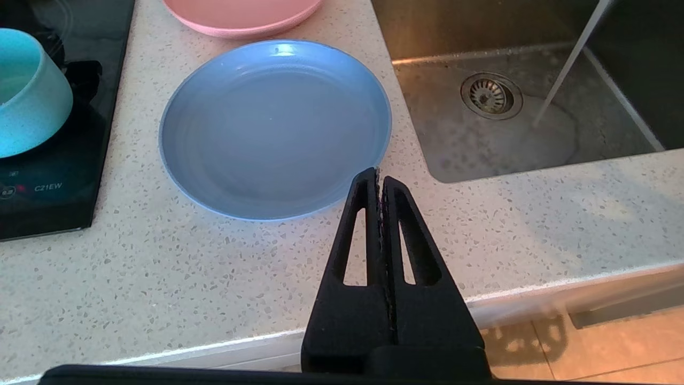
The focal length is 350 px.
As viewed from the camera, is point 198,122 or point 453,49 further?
point 453,49

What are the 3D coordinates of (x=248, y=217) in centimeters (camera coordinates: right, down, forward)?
(-6.9, 1.6, 25.3)

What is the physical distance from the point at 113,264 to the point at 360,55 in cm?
30.3

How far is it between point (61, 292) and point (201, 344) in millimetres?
113

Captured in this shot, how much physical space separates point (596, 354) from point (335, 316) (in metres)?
1.071

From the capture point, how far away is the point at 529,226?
0.286m

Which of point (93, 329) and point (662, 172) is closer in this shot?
point (93, 329)

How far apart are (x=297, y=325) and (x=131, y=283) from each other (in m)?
0.127

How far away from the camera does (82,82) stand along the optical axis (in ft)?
1.102

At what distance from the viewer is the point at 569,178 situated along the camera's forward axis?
313 mm

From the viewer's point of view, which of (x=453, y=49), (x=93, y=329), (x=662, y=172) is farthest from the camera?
(x=453, y=49)

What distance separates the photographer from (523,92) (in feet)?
2.124

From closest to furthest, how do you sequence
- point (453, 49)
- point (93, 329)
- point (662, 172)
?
point (93, 329) → point (662, 172) → point (453, 49)

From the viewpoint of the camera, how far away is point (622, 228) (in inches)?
11.42

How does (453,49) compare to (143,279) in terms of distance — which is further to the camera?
(453,49)

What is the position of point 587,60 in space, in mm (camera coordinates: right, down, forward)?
(483, -269, 686)

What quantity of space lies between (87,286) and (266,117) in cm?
19.6

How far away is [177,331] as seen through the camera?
0.239 m

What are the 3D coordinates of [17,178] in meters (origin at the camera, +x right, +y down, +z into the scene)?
(-0.270, -0.014, 0.285)

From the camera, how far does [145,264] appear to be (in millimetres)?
260

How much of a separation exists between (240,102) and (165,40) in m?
0.128

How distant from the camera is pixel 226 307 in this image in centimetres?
24.8

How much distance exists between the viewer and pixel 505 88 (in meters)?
0.652
